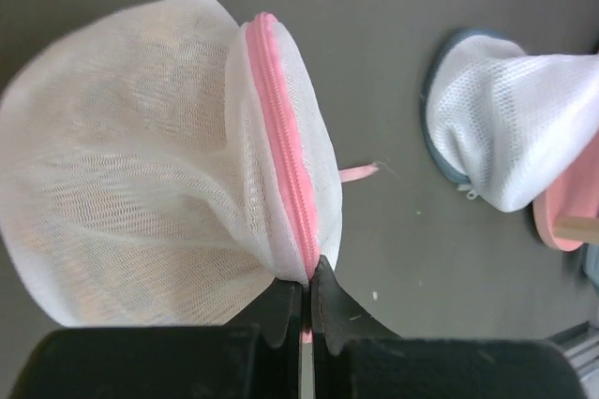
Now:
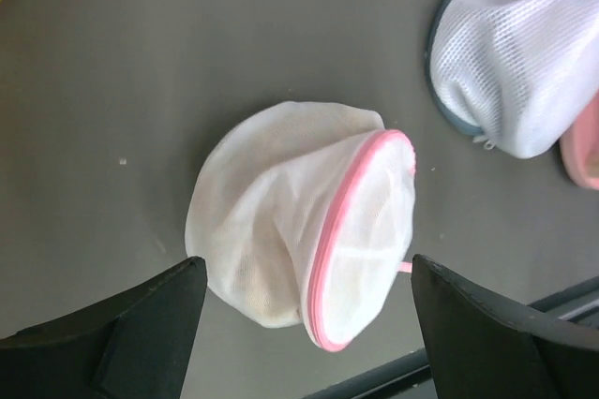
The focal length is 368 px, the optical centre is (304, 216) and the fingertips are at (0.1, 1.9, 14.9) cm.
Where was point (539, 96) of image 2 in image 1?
[533, 150]
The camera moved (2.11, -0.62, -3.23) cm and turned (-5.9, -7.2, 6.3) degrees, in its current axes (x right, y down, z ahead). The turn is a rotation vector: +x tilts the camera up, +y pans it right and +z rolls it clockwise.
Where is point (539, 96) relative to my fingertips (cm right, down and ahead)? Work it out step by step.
Match in image 1: (533, 150)
Lens distortion: small
With the camera's turn undone = (533, 150) rotated by (5.9, 7.2, -6.3) degrees = (599, 71)
Parallax in x = 599 - 539 = 60 px
Pixels from centre = 599 - 304 = 295 px
Depth = (focal length * move right - pixels from centre * move ahead) / parallax = (368 * 2.11 - 295 * (-3.23)) / 60 = (776.48 - (-952.85)) / 60 = 1729.33 / 60 = 28.8 cm
Right of the camera ≈ 18.7 cm
Down from the camera ≈ -9.6 cm
From the fingertips = (right, down, depth) - fingertips = (18.7, -9.6, 28.8) - (0.1, 1.9, 14.9) = (18.6, -11.5, 13.9) cm
Between the fingers? no
